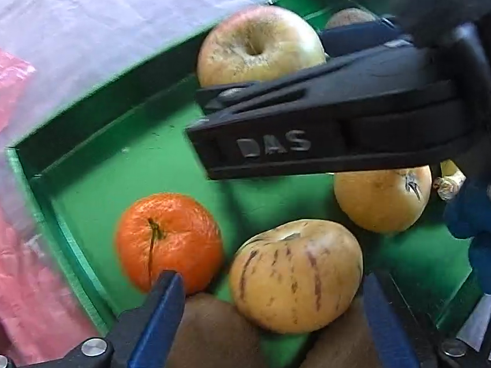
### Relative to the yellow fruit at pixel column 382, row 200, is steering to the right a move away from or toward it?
toward

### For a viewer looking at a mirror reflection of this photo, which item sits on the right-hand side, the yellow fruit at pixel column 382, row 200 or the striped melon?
the striped melon

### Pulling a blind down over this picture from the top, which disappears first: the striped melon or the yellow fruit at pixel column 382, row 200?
the yellow fruit

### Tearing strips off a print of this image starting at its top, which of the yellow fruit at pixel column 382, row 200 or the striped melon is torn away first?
the yellow fruit

